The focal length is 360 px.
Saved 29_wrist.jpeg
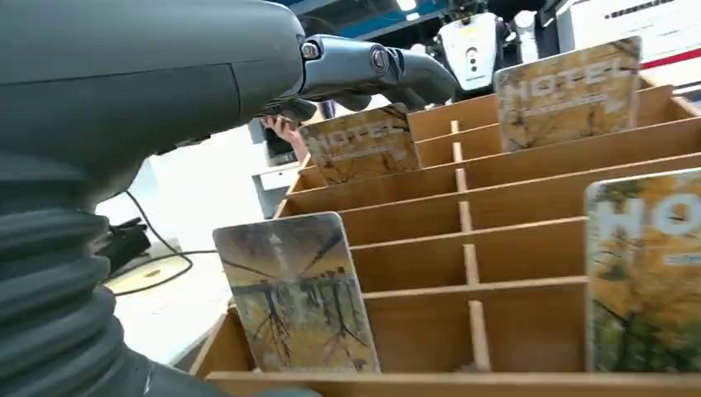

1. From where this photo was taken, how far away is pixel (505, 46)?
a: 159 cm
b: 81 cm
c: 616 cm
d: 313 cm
a
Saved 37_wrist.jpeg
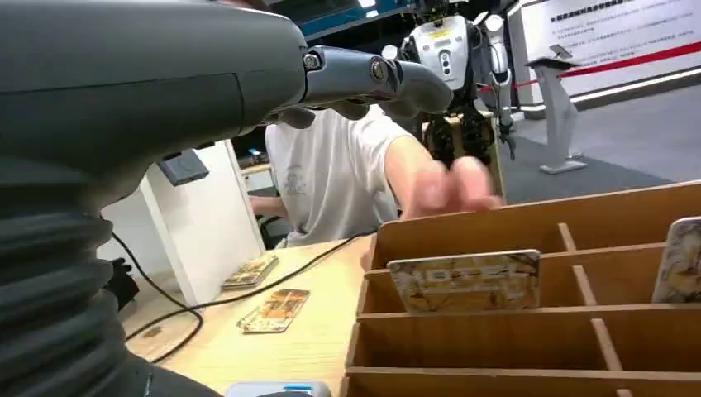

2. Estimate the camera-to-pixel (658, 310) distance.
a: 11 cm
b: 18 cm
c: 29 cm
a
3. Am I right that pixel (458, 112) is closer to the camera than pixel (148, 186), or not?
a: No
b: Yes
a
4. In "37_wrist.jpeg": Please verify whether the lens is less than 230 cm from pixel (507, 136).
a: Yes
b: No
a
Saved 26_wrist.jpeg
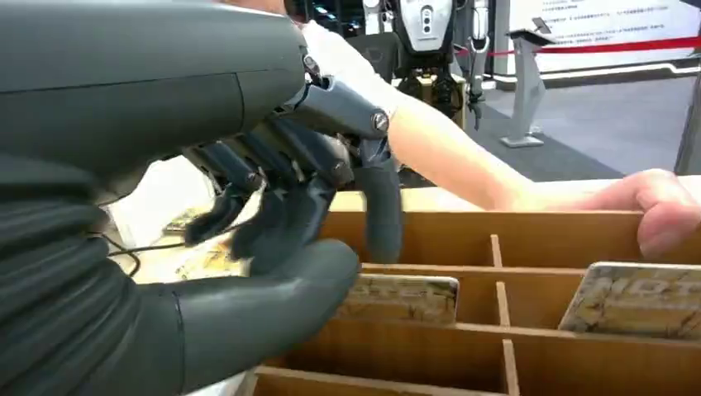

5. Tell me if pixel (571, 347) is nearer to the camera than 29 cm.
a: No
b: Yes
b
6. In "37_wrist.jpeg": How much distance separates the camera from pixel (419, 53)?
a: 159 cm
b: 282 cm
a
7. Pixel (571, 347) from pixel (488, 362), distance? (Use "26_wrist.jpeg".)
3 cm
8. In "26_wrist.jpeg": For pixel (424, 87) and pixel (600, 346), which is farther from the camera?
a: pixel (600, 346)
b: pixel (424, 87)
b
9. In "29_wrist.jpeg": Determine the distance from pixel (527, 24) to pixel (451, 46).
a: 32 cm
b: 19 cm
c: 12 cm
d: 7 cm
a
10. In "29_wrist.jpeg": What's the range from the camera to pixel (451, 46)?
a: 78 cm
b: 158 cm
b
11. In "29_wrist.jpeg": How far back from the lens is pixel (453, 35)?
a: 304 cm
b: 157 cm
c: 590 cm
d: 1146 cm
b
